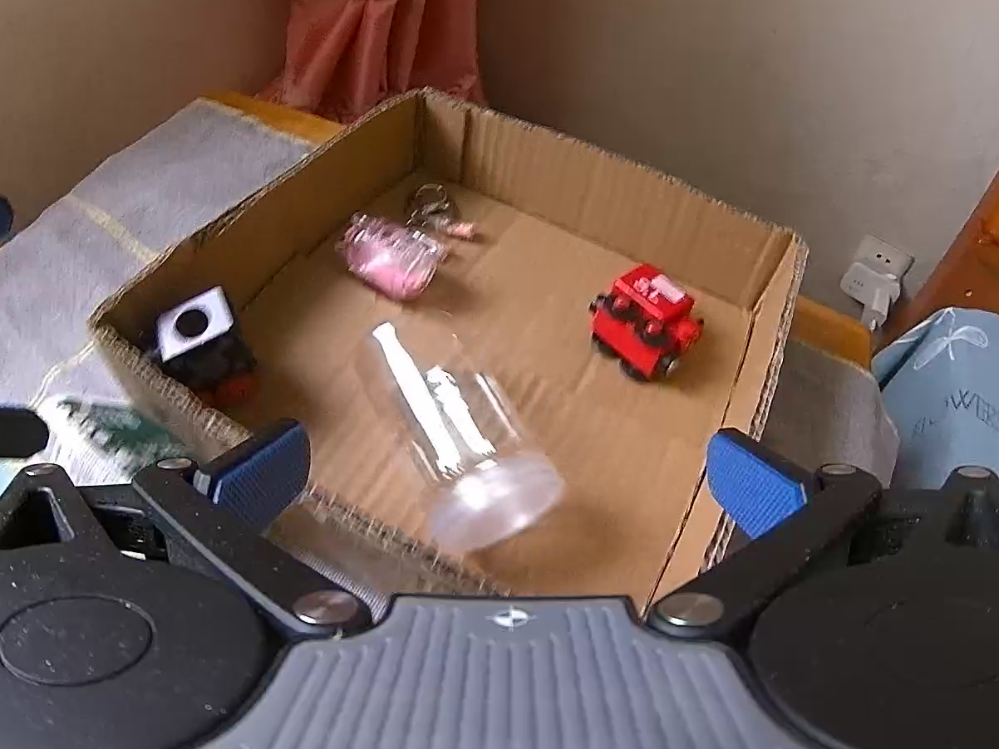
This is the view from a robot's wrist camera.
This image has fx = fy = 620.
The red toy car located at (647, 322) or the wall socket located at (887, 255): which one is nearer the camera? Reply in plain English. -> The red toy car is nearer the lens.
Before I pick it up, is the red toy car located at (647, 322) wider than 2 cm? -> Yes.
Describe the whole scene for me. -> A gripper with two fingers reaches towards an open cardboard box that holds a few small toys or trinkets and a clear container lying on its side. The box rests on a cloth-covered surface near a plain wall. A hanging piece of fabric is behind it, and a plug is in an outlet off to the right.
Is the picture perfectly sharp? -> No, parts of it look a bit blurred, as if the camera was moving.
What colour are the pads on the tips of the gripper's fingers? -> Blue
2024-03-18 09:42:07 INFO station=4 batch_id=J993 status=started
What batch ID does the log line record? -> The batch ID recorded is J993.
